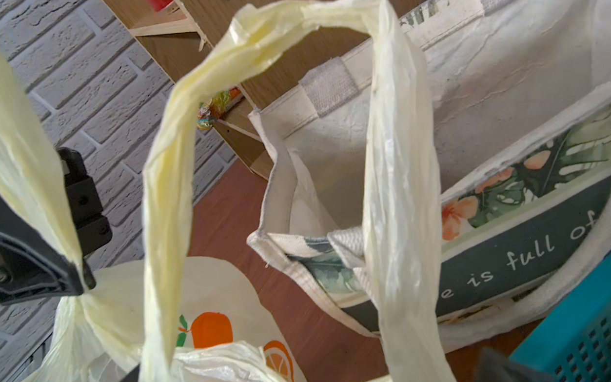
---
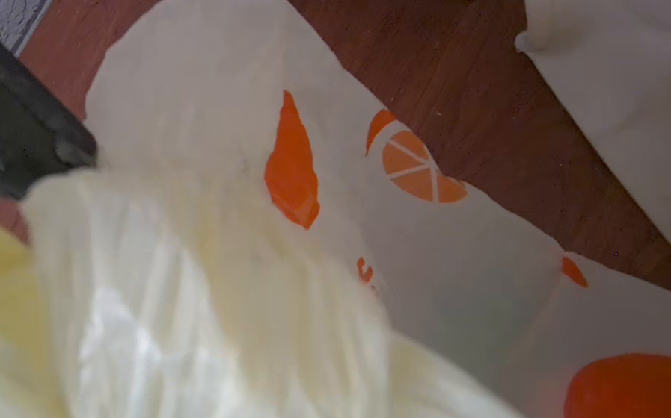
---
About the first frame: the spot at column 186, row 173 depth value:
3.5 inches
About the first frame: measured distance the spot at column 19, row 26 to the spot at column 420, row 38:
26.4 inches
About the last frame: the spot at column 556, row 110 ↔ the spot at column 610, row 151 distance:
1.3 inches
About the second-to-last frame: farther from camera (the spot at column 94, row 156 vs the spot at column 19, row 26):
the spot at column 94, row 156
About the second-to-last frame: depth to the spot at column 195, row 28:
11.2 inches
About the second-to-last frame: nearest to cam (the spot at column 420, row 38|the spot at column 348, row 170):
the spot at column 420, row 38
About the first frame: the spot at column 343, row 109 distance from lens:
10.9 inches
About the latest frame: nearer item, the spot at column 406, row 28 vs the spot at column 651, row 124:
the spot at column 651, row 124
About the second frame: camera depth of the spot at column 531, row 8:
10.1 inches
